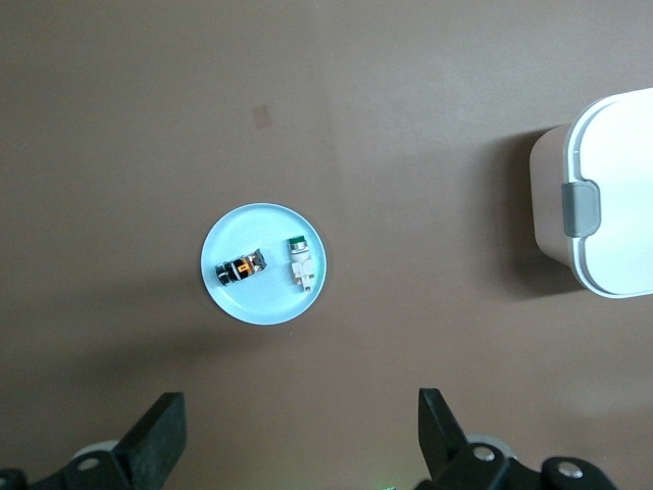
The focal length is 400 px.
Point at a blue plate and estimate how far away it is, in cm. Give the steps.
Position in the image: (230, 295)
Opposite edges: (200, 264), (325, 264)
Size in pixels = 325 - 200 = 125 px
Actual size ≈ 18.7 cm
Distance from the camera = focal length × actual size / size in pixels = 400 × 18.7 / 125 = 59.8 cm
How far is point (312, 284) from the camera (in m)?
0.586
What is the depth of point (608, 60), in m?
0.570
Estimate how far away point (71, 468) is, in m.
0.102
